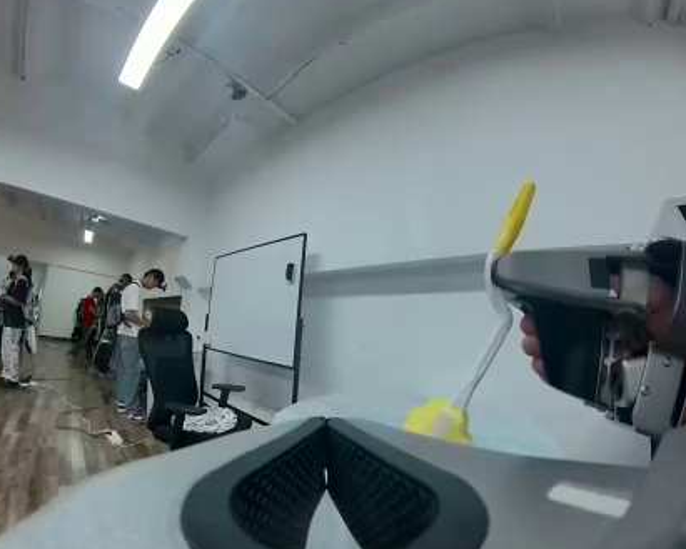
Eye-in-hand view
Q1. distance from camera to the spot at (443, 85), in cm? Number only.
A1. 160.2

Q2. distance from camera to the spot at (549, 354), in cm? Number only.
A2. 14.9

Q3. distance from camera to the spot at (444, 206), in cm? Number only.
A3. 143.5

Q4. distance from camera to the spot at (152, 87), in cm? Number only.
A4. 196.0

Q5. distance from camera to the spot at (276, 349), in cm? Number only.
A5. 171.2

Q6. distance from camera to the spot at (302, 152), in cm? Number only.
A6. 231.5

